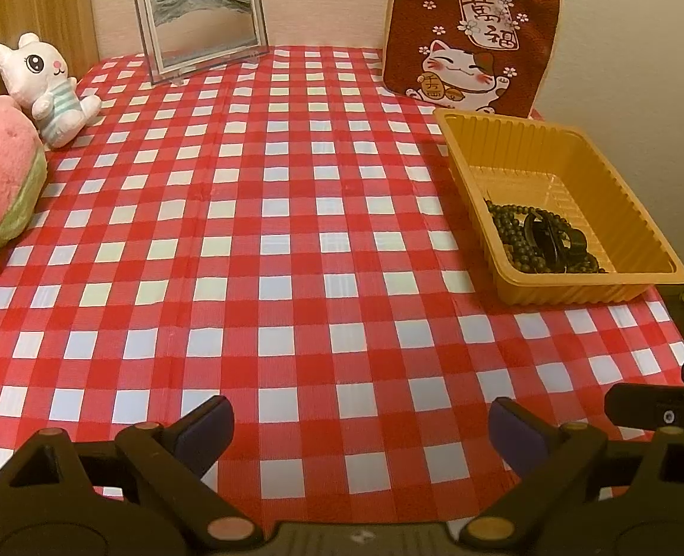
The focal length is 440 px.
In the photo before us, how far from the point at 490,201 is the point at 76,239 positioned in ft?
1.401

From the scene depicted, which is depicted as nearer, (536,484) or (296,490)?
(536,484)

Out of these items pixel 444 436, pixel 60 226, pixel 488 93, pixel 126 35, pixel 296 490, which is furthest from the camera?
pixel 126 35

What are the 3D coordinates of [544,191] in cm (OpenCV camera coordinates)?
(24.0, -10.5, 48.5)

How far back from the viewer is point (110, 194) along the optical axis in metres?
0.431

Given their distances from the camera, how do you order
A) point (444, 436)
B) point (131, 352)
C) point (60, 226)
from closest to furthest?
1. point (444, 436)
2. point (131, 352)
3. point (60, 226)

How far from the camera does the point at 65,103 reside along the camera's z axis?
452 mm

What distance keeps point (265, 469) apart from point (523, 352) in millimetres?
216

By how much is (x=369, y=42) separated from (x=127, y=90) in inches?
17.33

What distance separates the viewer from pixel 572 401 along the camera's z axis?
11.85 inches

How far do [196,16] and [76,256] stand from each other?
446 mm

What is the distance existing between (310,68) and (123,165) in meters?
0.353

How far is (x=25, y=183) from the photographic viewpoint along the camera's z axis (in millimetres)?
349

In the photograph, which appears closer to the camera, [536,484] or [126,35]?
[536,484]

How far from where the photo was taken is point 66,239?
15.06 inches

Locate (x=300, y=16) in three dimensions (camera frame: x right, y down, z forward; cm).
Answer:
(-7.9, -47.3, 70.1)

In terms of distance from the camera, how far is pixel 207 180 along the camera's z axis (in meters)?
0.453

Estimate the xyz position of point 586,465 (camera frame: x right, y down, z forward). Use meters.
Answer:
(0.048, 0.037, 0.072)

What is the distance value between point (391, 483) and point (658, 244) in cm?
33.6

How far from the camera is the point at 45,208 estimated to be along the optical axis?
409mm

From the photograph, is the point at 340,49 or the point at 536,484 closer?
the point at 536,484

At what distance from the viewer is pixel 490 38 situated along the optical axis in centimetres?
51.4

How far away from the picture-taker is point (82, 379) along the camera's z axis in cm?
28.6
